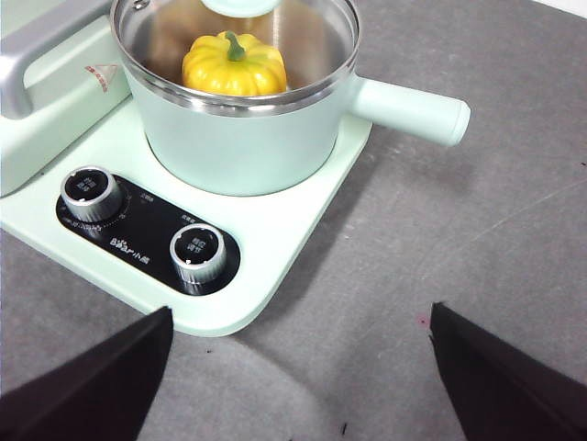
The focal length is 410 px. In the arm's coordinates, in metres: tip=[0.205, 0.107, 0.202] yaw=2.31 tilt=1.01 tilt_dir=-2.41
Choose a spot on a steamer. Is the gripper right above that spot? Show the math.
Steamer: pixel (239, 129)
Going straight down, the gripper lands at: (290, 434)
Offset right in the picture ≈ -0.037 m
Offset up in the picture ≈ 0.138 m
Picture right, in the arm's axes = (cos(yaw), sin(yaw)) = (cos(2.31), sin(2.31)) = (-0.674, 0.739)
Picture up, in the arm's axes = (-sin(yaw), cos(yaw)) = (-0.739, -0.674)
Move = offset right × picture right + offset up × picture up = -0.037 × (-0.674, 0.739) + 0.138 × (-0.739, -0.674) = (-0.077, -0.120) m
New position = tip + move = (0.205, 0.107) + (-0.077, -0.120) = (0.128, -0.013) m
Length of the move = √((-0.077)² + (-0.120)²) = 0.143 m
Lined up (within 0.02 m)? 0.143 ≥ 0.02, so no
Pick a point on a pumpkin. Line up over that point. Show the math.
Pumpkin: pixel (234, 62)
Going straight down, the gripper lands at: (290, 434)
Offset right in the picture ≈ -0.050 m
Offset up in the picture ≈ 0.221 m
Picture right, in the arm's axes = (cos(yaw), sin(yaw)) = (cos(2.31), sin(2.31)) = (-0.674, 0.739)
Picture up, in the arm's axes = (-sin(yaw), cos(yaw)) = (-0.739, -0.674)
Move = offset right × picture right + offset up × picture up = -0.050 × (-0.674, 0.739) + 0.221 × (-0.739, -0.674) = (-0.130, -0.186) m
New position = tip + move = (0.205, 0.107) + (-0.130, -0.186) = (0.075, -0.079) m
Length of the move = √((-0.130)² + (-0.186)²) = 0.227 m
Already lined up (within 0.02 m)? 0.227 ≥ 0.02, so no
